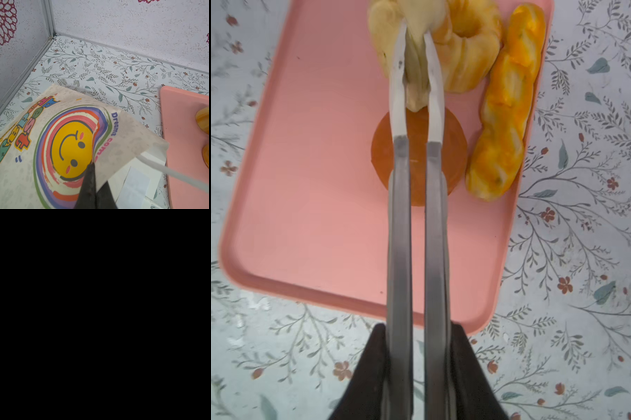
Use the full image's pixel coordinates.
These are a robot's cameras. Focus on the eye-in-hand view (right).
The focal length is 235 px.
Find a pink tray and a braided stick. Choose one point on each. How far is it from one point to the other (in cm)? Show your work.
Pink tray: at (311, 182), depth: about 23.4 cm
Braided stick: at (507, 120), depth: about 23.4 cm
Difference across the image: about 20.5 cm
Depth difference = 23.4 - 23.4 = 0.0 cm
Total distance = sqrt(difference across the image^2 + depth difference^2) = sqrt(20.5^2 + 0.0^2) = 20.5 cm
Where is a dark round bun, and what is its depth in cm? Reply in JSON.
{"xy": [455, 145], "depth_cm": 21.1}
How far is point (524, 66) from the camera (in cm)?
24.1
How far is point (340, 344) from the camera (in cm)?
23.2
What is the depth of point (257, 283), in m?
0.22
